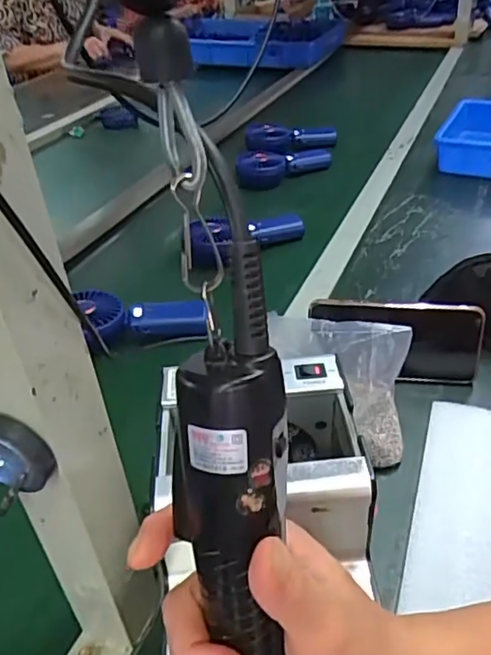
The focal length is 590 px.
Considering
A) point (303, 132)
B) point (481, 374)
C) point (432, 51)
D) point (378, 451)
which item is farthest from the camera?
point (432, 51)

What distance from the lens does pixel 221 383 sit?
0.20 m

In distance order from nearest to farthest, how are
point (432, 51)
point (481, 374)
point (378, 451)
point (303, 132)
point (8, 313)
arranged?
point (8, 313)
point (378, 451)
point (481, 374)
point (303, 132)
point (432, 51)

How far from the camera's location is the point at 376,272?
75.6 centimetres

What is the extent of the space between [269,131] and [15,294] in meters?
0.96

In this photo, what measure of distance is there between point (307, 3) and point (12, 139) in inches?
77.99

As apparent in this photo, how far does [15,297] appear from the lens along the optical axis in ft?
0.80

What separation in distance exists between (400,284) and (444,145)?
0.38m

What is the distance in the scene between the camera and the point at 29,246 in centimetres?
23.7

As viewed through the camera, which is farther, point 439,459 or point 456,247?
point 456,247

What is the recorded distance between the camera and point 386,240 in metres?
0.83

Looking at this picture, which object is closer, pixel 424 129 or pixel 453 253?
pixel 453 253

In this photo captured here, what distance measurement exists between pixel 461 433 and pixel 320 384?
8.18 inches

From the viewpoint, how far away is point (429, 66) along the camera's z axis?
1655 millimetres

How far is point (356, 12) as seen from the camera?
2090 mm

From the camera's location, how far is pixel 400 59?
1766 millimetres

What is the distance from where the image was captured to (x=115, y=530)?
35.1 centimetres

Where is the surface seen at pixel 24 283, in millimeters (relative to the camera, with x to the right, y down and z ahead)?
(-89, -18, 245)

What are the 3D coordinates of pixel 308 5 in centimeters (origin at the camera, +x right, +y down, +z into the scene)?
(20.7, -104.7, 192.1)

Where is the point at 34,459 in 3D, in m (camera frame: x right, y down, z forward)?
(-0.096, 0.061, 0.277)

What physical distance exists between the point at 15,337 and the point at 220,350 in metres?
0.10

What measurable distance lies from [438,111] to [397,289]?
0.70 m

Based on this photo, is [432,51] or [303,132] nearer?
[303,132]
